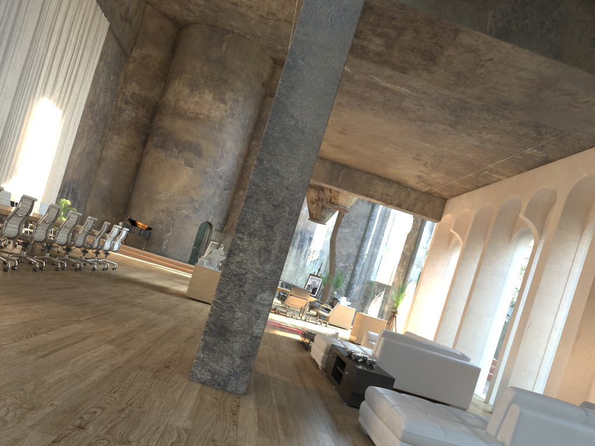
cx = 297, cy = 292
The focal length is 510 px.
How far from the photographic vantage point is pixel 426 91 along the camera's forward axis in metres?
6.67

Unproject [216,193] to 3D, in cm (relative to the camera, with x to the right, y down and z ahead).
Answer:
(-401, -487, 2526)

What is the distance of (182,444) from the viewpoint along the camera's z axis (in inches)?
102

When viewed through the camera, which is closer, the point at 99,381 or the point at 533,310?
the point at 99,381

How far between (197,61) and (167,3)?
107 inches

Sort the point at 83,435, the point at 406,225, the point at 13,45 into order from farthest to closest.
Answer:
1. the point at 406,225
2. the point at 13,45
3. the point at 83,435

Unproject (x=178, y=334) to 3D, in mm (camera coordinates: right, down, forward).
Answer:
(-1356, 486, 5797)

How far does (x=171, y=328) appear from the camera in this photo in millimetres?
6107

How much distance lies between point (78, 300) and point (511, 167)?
6984 mm

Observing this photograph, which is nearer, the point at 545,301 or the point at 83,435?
the point at 83,435

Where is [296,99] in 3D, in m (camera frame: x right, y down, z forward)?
(-0.01, -1.47, 3.90)

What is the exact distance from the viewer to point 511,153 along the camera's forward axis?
7.91 m

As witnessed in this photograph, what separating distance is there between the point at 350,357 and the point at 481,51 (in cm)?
309

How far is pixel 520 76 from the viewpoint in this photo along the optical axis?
14.7ft

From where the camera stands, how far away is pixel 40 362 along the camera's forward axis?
3218mm

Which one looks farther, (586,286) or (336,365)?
(586,286)

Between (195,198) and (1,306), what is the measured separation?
20.9 m

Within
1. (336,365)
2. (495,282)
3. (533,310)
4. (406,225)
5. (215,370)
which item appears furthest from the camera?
(406,225)

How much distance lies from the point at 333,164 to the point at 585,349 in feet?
23.4

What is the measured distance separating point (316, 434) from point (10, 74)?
1569 centimetres

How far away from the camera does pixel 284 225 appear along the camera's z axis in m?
3.93

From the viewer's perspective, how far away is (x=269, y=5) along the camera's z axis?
2097cm

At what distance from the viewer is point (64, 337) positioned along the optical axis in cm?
407
